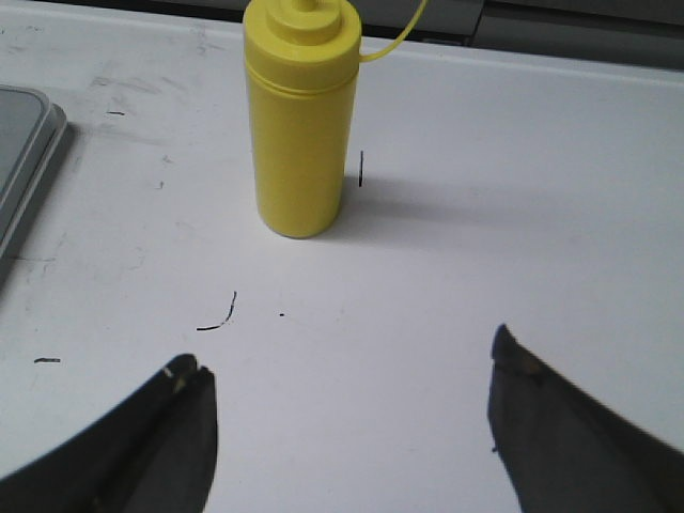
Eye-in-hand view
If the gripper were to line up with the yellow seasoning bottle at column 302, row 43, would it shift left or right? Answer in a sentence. The yellow seasoning bottle at column 302, row 43 lies to the gripper's left.
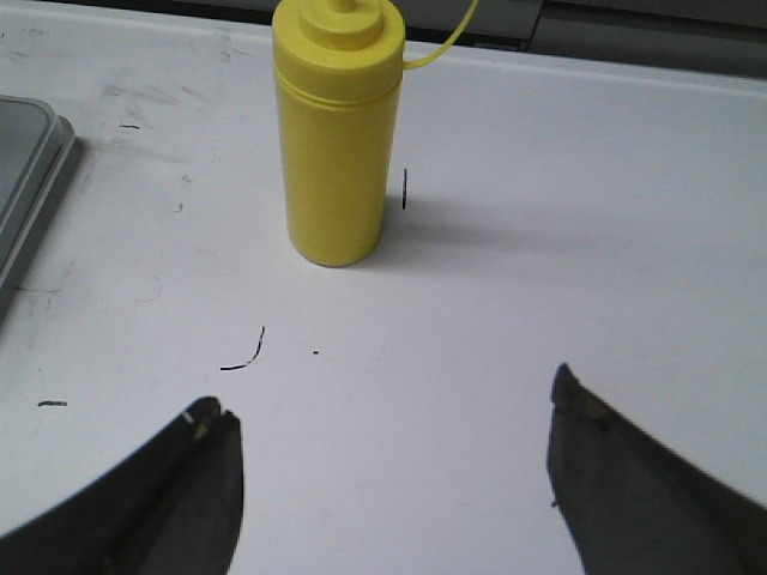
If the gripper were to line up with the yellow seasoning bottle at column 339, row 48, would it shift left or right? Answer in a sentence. The yellow seasoning bottle at column 339, row 48 lies to the gripper's left.
